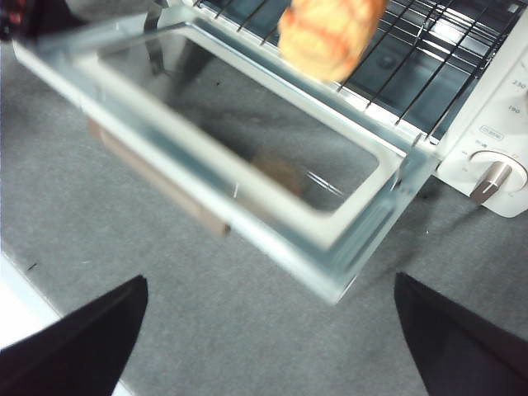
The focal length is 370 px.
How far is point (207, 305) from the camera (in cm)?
31.3
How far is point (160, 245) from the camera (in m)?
0.336
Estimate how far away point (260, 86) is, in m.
0.383
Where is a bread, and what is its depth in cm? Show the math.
Pixel: (329, 35)
Edge pixels: (279, 40), (369, 40)
Size in pixels = 369 - 279 = 90 px
Actual size ~ 6.2 cm
Distance from the camera = focal length * actual size / size in pixels = 370 * 6.2 / 90 = 25.5 cm
